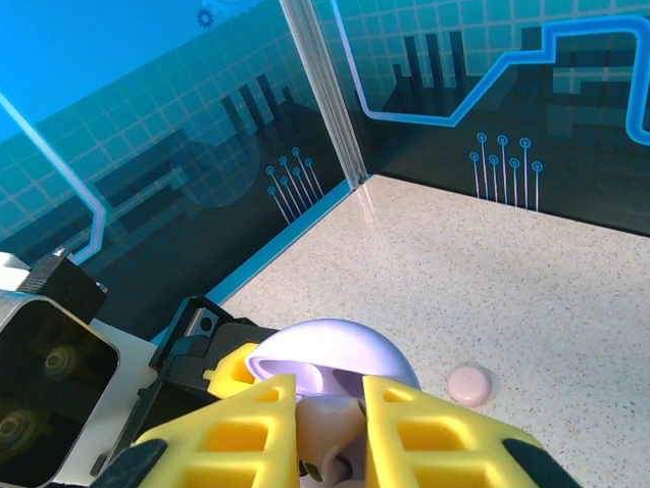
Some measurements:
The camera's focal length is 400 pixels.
### Judge whether the speckled tabletop near x=508, y=286 lies more than 30cm away from the camera. Write 1 for yes and 0 for no.
1

### Depth to the small pale pink bud near x=469, y=385, please. I need it in centimeters. Roughly is fine. Just the number.
47

### Guess how far the spot at pixel x=549, y=364 is from the lens. I need it in centimeters. Roughly is fine. Just the number.
47

### Is it the case that the spot at pixel x=538, y=302 lies farther from the camera than the spot at pixel x=352, y=352? Write 1 for yes and 0 for no.
1

